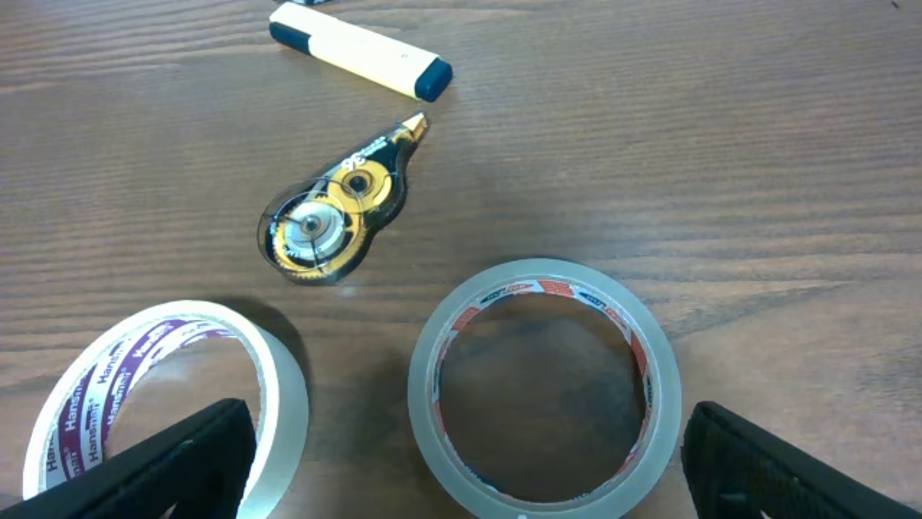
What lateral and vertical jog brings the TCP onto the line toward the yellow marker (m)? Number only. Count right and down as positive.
-0.055, -0.062
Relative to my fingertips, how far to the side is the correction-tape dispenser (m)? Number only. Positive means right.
-0.058
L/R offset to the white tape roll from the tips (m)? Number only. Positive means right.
-0.113
